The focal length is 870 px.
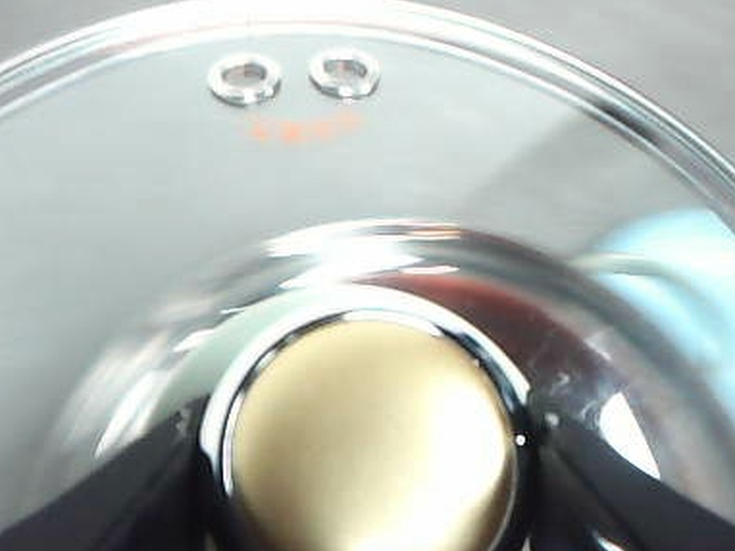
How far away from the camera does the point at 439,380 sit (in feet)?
0.382

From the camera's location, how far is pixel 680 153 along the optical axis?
267 mm

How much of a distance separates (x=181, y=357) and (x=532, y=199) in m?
0.397

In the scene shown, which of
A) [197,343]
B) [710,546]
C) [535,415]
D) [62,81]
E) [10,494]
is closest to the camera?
[710,546]

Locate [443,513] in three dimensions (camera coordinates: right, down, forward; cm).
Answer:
(0.9, 2.9, 10.7)

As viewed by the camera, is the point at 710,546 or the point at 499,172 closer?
the point at 710,546

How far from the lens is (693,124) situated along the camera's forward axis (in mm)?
590

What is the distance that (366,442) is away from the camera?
0.365 feet

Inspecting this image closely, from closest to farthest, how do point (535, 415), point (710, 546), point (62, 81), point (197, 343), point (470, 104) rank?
point (710, 546) → point (535, 415) → point (197, 343) → point (62, 81) → point (470, 104)

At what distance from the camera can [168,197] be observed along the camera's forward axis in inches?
21.43

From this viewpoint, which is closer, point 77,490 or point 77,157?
point 77,490

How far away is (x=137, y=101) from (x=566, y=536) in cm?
55.1

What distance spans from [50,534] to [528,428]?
0.061m

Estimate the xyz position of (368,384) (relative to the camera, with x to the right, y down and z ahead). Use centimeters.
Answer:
(0.0, 1.4, 11.6)

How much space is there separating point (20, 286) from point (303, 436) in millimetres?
448

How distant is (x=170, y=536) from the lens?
10.6 cm

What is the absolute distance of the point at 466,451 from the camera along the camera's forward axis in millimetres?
112

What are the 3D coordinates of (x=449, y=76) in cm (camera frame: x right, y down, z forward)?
(5.8, -14.2, 61.8)

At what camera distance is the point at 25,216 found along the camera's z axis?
54.5 cm

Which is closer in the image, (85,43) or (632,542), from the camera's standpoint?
(632,542)

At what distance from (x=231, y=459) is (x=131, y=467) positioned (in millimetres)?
13

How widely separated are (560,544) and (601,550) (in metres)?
0.013

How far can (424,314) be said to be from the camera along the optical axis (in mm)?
125
